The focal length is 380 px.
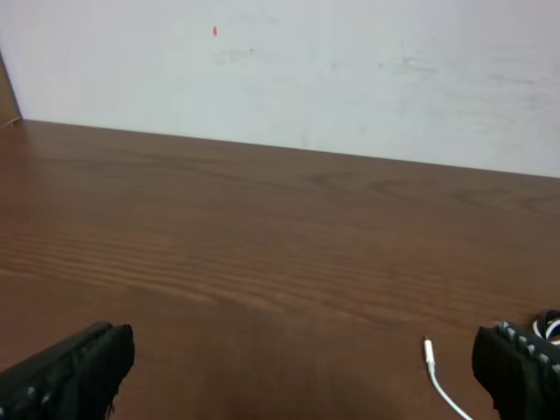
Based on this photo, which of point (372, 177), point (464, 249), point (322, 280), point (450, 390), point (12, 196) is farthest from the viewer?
point (372, 177)

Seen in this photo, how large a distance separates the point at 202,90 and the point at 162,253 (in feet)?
1.018

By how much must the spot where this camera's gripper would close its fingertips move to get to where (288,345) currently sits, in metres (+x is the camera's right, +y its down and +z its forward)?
(0.001, 0.071, 0.196)

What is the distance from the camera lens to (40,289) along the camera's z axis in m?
0.335

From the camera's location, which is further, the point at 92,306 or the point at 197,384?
the point at 92,306

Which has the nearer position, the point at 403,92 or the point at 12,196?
the point at 12,196

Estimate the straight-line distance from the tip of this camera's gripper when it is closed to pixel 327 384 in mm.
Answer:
194

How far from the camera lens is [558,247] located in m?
0.411

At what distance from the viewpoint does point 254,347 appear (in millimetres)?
291

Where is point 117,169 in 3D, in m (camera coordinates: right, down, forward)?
(-0.219, -0.055, 0.529)

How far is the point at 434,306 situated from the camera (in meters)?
0.330

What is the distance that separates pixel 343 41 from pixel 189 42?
8.80 inches

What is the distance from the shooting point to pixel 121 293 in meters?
0.334

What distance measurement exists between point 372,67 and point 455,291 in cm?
34.1

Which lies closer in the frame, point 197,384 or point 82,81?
point 197,384

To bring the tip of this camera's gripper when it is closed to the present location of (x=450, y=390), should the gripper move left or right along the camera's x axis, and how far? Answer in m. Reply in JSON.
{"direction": "right", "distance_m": 0.117}

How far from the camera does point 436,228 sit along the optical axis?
0.437 m

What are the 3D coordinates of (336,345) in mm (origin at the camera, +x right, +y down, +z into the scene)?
(44, 106, 292)

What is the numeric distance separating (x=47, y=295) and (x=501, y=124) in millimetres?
603

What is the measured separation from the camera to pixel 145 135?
63.3cm

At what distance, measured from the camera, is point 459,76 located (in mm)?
522

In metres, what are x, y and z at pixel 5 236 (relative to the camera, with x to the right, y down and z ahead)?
(-0.274, 0.026, 0.396)

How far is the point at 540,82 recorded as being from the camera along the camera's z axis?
50.8cm

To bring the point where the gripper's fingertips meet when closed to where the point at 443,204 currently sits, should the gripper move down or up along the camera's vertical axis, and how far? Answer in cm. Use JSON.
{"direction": "up", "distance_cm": 4.1}

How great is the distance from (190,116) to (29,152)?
23.2 cm

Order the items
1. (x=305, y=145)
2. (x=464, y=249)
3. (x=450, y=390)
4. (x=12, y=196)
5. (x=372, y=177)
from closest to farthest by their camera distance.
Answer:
(x=450, y=390) < (x=464, y=249) < (x=12, y=196) < (x=372, y=177) < (x=305, y=145)

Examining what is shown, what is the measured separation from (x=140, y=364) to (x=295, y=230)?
8.15 inches
